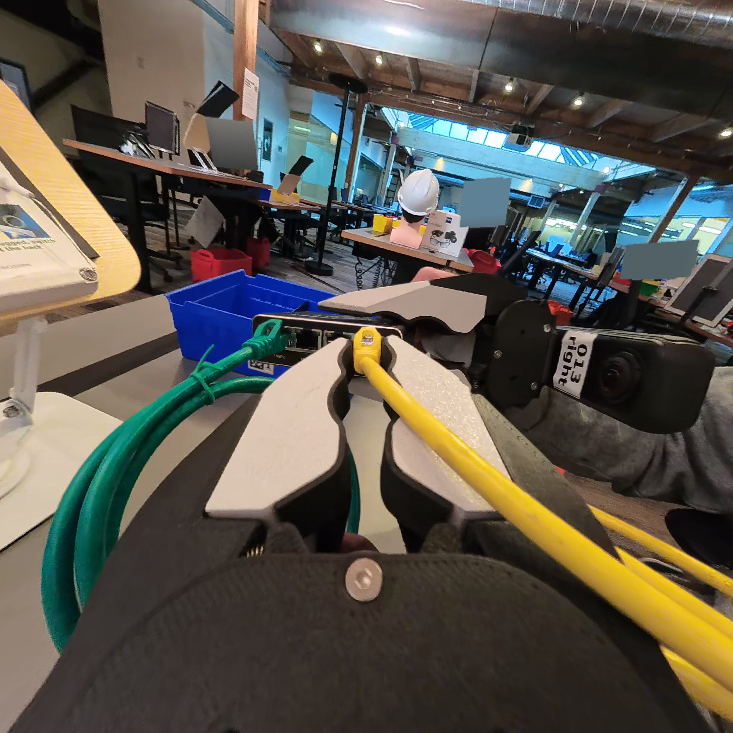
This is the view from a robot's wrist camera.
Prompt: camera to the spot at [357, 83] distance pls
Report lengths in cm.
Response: Somewhere near 302.4 cm.

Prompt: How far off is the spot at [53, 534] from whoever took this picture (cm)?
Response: It's about 8.3 cm away.

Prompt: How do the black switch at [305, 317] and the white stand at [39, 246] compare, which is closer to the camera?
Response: It looks like the black switch is nearer.

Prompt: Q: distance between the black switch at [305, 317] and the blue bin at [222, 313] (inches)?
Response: Looks like 12.3 in.

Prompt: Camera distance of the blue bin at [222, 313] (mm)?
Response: It's roughly 423 mm from the lens.

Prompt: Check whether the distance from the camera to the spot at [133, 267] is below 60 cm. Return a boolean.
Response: true

